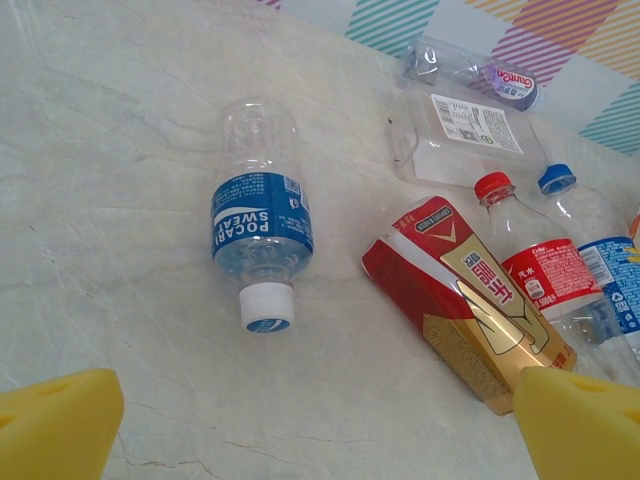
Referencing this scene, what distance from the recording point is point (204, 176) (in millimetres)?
305

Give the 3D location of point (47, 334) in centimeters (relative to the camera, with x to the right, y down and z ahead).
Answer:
(-14.9, 5.2, 21.6)

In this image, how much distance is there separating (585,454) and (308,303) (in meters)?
0.21

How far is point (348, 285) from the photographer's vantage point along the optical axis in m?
0.29

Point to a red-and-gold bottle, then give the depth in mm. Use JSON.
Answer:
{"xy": [469, 300], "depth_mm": 238}

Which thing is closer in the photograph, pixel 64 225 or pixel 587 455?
pixel 587 455

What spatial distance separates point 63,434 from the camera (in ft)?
0.24

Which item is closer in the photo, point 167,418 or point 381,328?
point 167,418

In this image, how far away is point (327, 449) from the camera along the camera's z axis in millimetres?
228

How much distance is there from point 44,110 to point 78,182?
7.3 cm

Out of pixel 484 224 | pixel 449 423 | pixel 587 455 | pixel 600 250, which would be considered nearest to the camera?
pixel 587 455

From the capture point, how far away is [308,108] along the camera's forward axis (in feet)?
1.26

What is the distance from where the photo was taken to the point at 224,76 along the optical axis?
0.37 meters

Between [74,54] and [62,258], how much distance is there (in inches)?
7.82

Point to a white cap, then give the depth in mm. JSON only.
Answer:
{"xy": [266, 306], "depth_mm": 216}

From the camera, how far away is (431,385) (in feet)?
0.88

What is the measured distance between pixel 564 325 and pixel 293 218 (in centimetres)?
26.0

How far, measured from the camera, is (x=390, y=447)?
23.9 centimetres

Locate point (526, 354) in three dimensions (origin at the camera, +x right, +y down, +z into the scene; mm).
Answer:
(125, 67, 229)
